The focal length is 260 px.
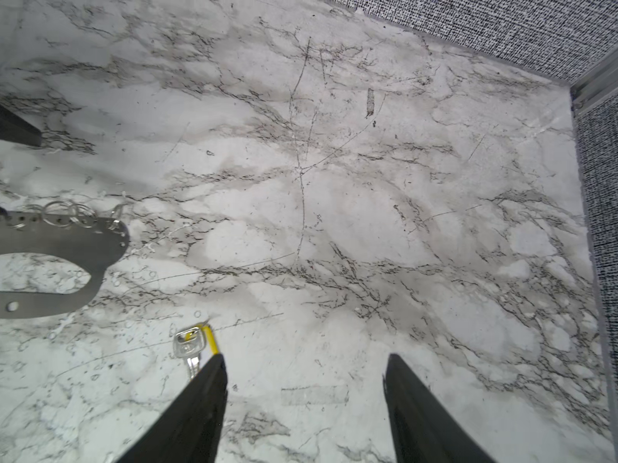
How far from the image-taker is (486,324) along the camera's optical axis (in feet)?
0.87

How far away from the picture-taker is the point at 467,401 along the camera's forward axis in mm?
241

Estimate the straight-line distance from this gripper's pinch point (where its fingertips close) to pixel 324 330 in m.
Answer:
0.15

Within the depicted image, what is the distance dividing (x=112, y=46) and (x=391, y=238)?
0.39 meters

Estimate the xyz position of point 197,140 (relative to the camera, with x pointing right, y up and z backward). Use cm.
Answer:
(-12.1, 9.4, -28.0)

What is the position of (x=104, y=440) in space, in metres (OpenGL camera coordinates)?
(-0.153, -0.146, -0.199)

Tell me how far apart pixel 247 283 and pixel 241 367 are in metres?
0.07

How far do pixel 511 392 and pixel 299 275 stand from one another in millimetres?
224

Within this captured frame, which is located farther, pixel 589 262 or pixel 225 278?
pixel 589 262

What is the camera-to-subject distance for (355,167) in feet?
0.97

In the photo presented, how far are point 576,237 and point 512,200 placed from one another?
84 mm

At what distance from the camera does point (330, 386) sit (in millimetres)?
229

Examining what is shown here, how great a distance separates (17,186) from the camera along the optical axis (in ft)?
0.79

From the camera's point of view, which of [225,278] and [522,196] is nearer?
[225,278]

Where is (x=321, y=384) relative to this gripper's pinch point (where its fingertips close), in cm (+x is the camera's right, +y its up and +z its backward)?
(1.2, -7.6, -13.3)

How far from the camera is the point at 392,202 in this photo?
29.0 centimetres

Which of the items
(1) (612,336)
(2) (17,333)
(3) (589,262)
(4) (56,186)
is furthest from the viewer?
(3) (589,262)

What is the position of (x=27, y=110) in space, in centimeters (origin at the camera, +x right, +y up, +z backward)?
(-29.2, 11.7, -26.3)

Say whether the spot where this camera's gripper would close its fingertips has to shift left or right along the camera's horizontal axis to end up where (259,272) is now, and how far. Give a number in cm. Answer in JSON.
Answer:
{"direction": "left", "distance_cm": 4.6}

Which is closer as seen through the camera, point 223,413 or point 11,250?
point 223,413

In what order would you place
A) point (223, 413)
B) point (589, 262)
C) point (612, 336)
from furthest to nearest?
point (589, 262) → point (612, 336) → point (223, 413)

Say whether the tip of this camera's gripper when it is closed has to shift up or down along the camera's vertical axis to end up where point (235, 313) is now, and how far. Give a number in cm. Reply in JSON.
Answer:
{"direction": "down", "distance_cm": 2.1}

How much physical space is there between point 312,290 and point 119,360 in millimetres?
168

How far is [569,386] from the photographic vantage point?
0.26 m

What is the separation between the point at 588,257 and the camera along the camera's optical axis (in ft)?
1.00

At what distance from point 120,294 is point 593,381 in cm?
45.4

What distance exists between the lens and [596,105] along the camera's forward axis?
39.9 cm
